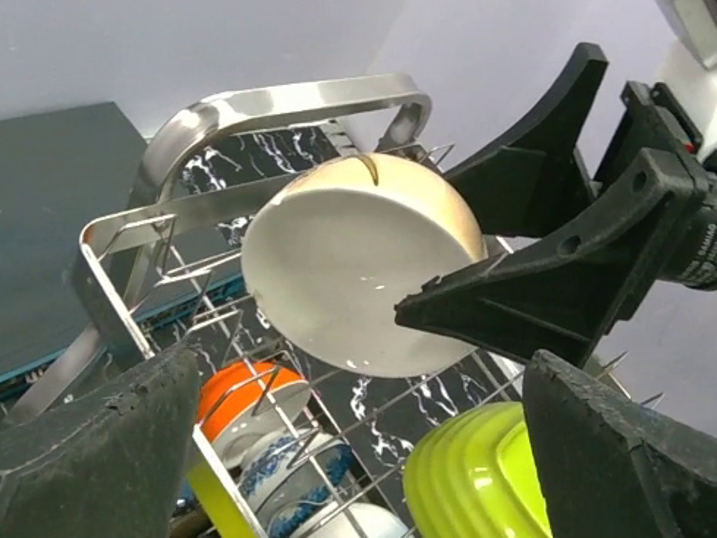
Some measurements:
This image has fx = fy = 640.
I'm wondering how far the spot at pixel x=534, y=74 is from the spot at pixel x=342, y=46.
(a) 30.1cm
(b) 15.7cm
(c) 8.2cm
(a)
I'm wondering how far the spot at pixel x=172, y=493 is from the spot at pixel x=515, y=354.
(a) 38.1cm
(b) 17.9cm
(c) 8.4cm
(b)
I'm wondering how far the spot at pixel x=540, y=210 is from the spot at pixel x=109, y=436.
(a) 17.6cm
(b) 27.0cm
(b)
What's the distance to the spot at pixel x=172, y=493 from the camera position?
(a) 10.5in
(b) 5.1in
(b)
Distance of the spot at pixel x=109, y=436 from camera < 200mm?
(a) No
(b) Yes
(b)
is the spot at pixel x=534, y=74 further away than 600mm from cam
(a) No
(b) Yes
(b)
